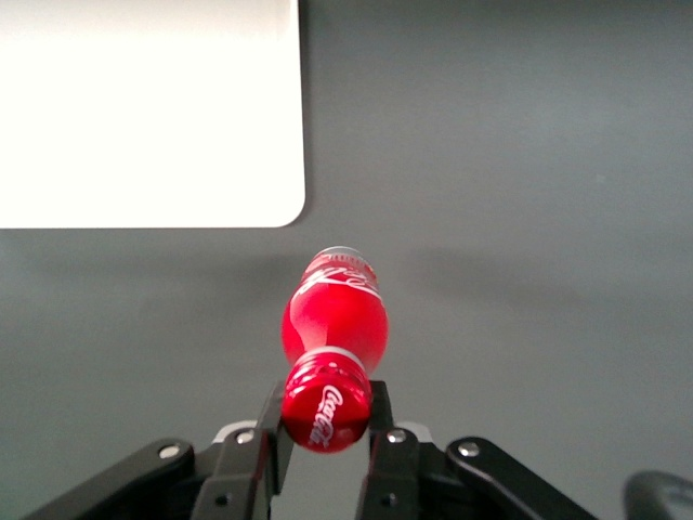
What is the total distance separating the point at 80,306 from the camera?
0.49 metres

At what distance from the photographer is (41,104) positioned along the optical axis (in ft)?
1.44

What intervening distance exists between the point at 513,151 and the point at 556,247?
0.384ft

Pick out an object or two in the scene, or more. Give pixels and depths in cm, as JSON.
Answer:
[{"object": "bottle", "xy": [334, 325], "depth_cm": 16.6}, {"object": "tray", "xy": [162, 119], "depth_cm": 44.1}]

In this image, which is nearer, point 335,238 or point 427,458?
point 427,458

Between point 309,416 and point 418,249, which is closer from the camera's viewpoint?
point 309,416

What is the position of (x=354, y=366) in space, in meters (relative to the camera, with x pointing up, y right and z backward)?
(-0.035, 0.001, -0.137)

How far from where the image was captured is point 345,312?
173 millimetres

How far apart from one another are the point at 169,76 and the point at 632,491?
0.74 m

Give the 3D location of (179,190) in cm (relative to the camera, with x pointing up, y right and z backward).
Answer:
(7.8, -18.9, -45.7)

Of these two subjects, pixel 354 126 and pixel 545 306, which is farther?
pixel 545 306

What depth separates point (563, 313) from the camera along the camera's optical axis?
0.48 m

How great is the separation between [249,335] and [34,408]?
301 millimetres

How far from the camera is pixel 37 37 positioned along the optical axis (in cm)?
42.5

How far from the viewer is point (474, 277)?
18.50 inches

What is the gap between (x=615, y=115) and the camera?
1.399 feet

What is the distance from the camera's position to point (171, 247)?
472 millimetres

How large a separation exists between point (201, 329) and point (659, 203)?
0.53 m
